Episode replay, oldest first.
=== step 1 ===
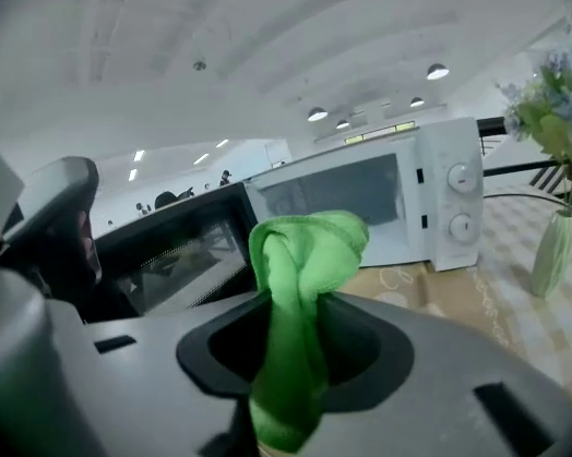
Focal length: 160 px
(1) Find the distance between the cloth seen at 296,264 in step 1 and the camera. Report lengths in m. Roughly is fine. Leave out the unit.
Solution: 0.11
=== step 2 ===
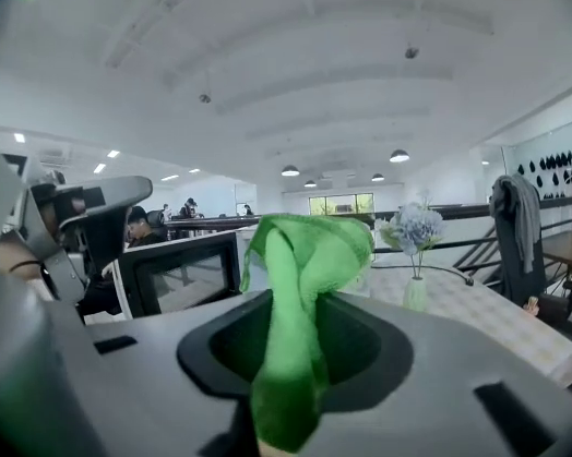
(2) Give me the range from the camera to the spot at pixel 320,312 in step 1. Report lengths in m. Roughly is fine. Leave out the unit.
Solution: 0.10
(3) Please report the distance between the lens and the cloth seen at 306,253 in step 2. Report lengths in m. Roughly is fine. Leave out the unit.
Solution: 0.11
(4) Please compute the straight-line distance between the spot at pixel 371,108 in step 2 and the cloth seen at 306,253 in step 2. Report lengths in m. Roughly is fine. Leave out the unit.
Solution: 4.61
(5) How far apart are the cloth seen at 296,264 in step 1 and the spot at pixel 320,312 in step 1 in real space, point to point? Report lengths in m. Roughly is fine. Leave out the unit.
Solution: 0.03
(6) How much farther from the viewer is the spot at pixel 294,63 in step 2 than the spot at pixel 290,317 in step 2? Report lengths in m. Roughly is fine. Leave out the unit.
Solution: 1.97
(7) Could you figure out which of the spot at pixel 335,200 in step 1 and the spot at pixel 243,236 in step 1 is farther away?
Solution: spot at pixel 335,200 in step 1
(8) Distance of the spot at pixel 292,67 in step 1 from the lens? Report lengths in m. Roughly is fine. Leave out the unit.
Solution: 2.78
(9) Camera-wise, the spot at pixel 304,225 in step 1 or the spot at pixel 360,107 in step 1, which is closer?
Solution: spot at pixel 304,225 in step 1
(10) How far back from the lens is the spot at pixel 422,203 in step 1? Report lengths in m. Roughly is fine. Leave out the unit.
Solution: 0.21
